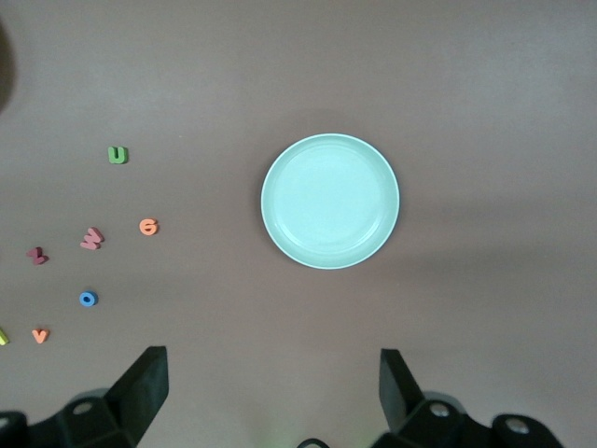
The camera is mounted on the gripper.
Give an estimate of the distance between point (547, 63) and point (84, 97). [metres] Reply in plain English.
The actual distance between point (547, 63) and point (84, 97) is close to 0.65 m.
Estimate the distance between the camera and point (378, 35). [metres] Reply in plain English.
Point (378, 35) lies at roughly 0.49 m from the camera.
Would you say point (367, 102) lies more than 0.33 m from where the camera is? (yes/no)
yes
